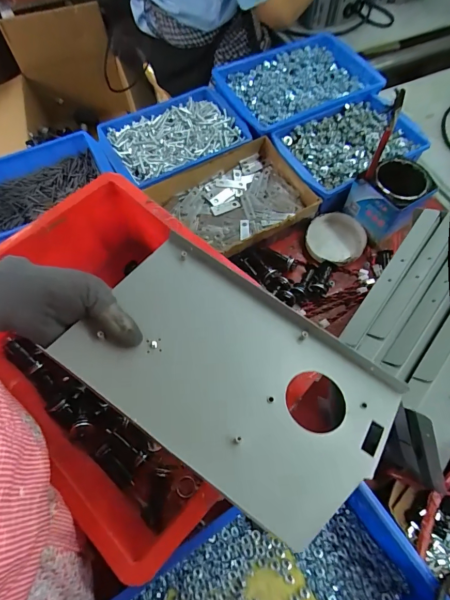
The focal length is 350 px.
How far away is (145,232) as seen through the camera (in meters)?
0.525

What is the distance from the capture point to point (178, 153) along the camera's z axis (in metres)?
0.656

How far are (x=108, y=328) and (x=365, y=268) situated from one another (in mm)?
467

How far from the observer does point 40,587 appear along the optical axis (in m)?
0.306

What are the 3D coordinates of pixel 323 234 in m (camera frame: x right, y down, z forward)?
(0.181, -0.121, 0.649)

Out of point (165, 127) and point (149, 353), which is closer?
point (149, 353)

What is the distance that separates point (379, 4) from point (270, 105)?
70.5cm

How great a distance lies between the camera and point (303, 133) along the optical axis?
0.672 metres

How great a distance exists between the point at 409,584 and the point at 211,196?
61.6cm

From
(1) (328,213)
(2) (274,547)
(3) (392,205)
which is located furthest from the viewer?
(1) (328,213)

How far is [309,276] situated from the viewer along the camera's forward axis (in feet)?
1.897

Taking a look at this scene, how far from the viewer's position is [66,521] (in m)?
0.323

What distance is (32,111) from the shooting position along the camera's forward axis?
143.3cm

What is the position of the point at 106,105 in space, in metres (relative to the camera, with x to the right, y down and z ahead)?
(-0.481, -0.788, 1.431)

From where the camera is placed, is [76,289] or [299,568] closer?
[76,289]

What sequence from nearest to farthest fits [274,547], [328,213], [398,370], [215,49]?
[398,370]
[274,547]
[328,213]
[215,49]

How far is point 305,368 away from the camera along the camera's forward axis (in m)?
0.321

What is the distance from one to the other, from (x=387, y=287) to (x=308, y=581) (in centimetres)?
34.3

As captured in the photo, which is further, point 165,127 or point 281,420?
point 165,127

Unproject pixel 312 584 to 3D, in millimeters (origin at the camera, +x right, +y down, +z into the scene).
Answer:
(98, 317, 392)

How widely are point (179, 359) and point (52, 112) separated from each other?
4.965 feet

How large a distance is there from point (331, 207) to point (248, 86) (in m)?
0.333

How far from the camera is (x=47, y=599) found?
0.310 meters
